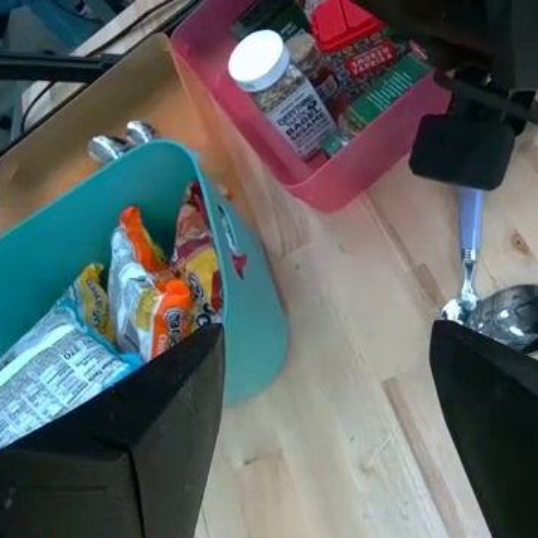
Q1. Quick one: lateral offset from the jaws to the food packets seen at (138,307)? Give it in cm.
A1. 11.9 cm to the left

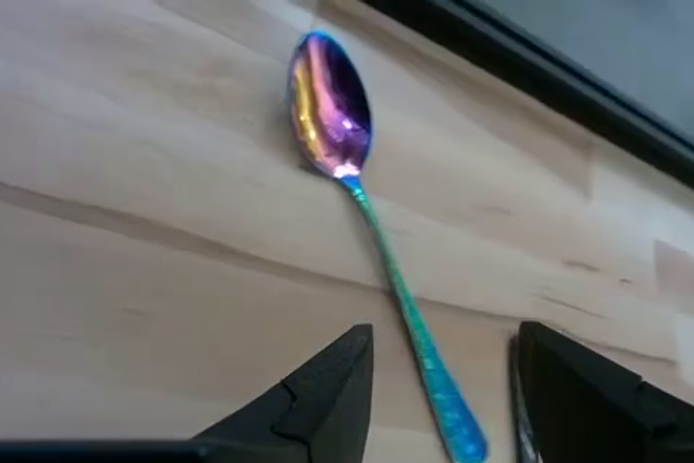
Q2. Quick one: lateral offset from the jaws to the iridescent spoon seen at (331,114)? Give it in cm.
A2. 3.9 cm to the left

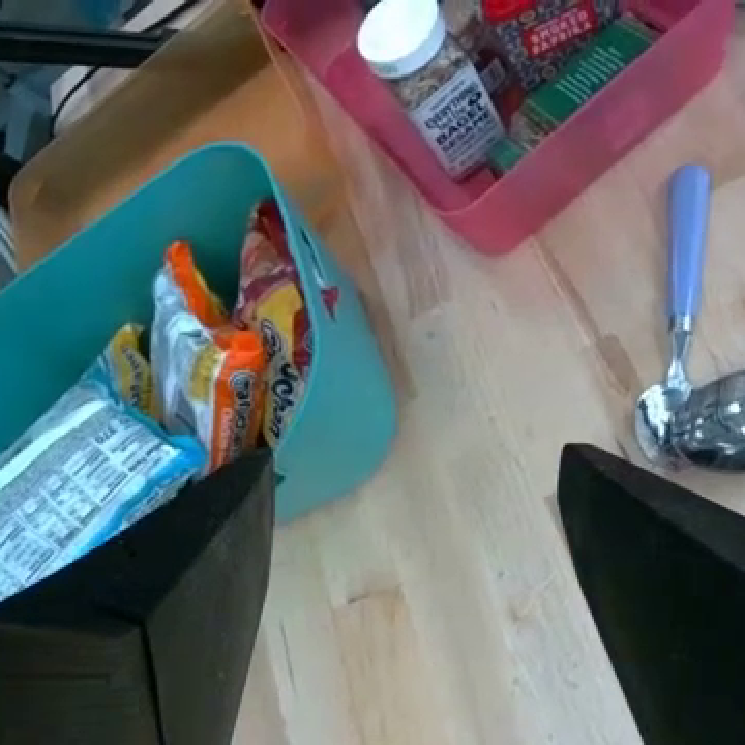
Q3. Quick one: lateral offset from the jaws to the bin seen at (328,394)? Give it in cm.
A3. 2.7 cm to the left

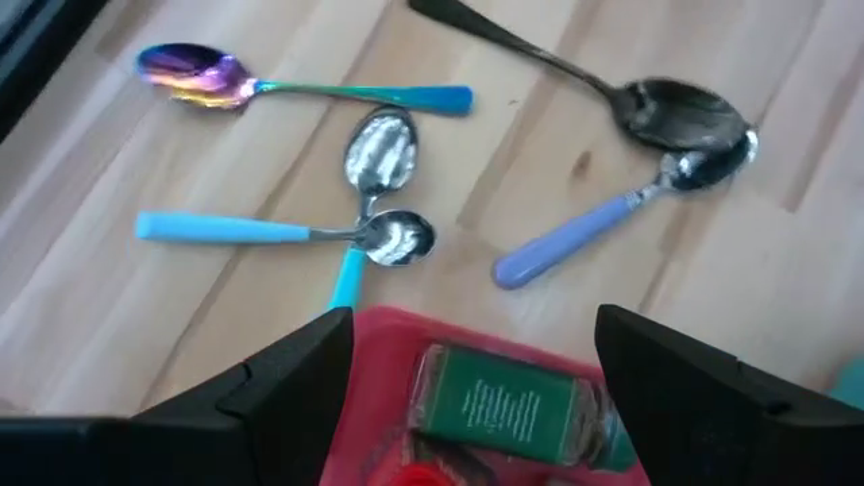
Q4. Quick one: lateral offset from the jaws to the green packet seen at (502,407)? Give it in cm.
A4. 2.0 cm to the right

